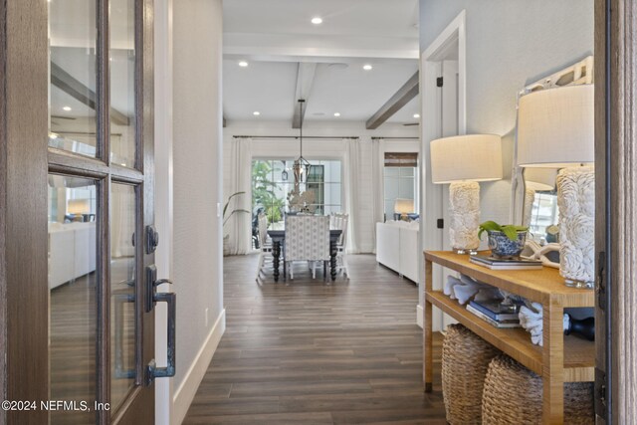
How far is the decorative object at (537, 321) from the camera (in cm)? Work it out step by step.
Edges: (519, 323), (569, 323)
Real size ≈ 18.9 cm
Apparent size = 569 − 519 = 50 px
Focal length ≈ 400 px
Distance = focal length × real size ÷ apparent size = 400 × 18.9 ÷ 50 = 151.2 cm
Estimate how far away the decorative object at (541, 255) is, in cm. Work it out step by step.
Edges: (522, 253), (559, 258)
Real size ≈ 17.6 cm
Apparent size = √((559 − 522)² + (258 − 253)²) = 37 px
Distance = focal length × real size ÷ apparent size = 400 × 17.6 ÷ 37 = 190.3 cm
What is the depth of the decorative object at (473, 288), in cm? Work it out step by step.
Edges: (447, 276), (502, 298)
Real size ≈ 30.7 cm
Apparent size = √((502 − 447)² + (298 − 276)²) = 59 px
Distance = focal length × real size ÷ apparent size = 400 × 30.7 ÷ 59 = 208.1 cm
